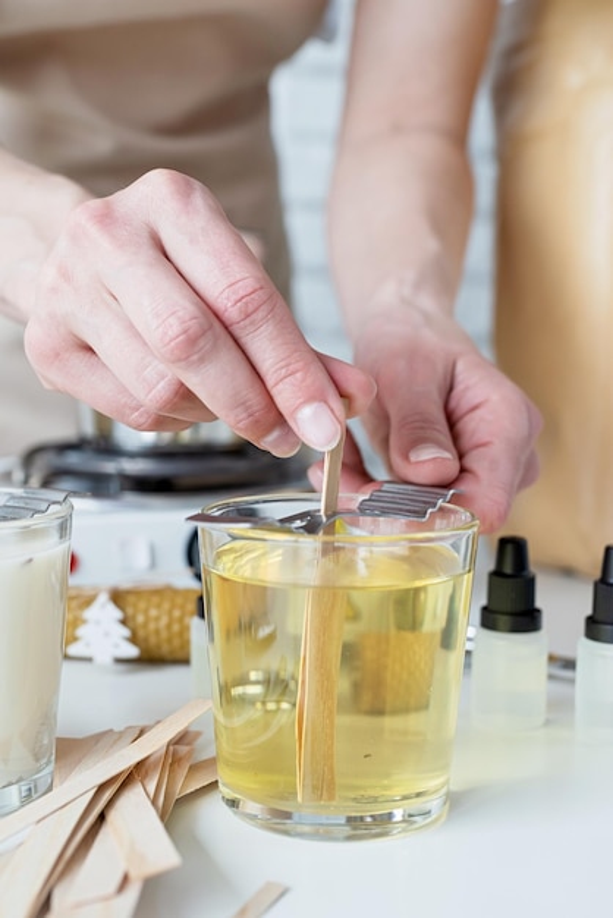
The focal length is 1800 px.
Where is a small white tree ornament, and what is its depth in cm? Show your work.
Position in the image: (103, 634)
Endpoints: (98, 593), (106, 663)
Apparent size = sqrt((106 - 98)**2 + (663 - 593)**2) = 70 px
Real size ~ 2.5 cm
Distance from the camera = focal length * real size / apparent size = 1800 * 2.5 / 70 = 64.3 cm
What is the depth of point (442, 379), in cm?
64.1
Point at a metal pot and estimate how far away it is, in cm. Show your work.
Position in the image: (156, 439)
Endpoints: (79, 428), (244, 443)
Apparent size = sqrt((244 - 79)**2 + (443 - 428)**2) = 166 px
Real size ~ 7.0 cm
Distance from the camera = focal length * real size / apparent size = 1800 * 7.0 / 166 = 75.9 cm
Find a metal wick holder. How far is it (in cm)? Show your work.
Position in the image: (370, 505)
Endpoints: (191, 519), (458, 493)
Apparent size = sqrt((458 - 191)**2 + (519 - 493)**2) = 268 px
Real size ~ 7.8 cm
Distance from the camera = focal length * real size / apparent size = 1800 * 7.8 / 268 = 52.4 cm
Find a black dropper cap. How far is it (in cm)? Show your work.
Position in the image: (511, 590)
Endpoints: (511, 632), (512, 535)
Apparent size = sqrt((512 - 511)**2 + (632 - 535)**2) = 97 px
Real size ~ 3.2 cm
Distance from the camera = focal length * real size / apparent size = 1800 * 3.2 / 97 = 59.4 cm
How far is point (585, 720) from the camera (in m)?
0.59
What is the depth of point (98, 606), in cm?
63.1
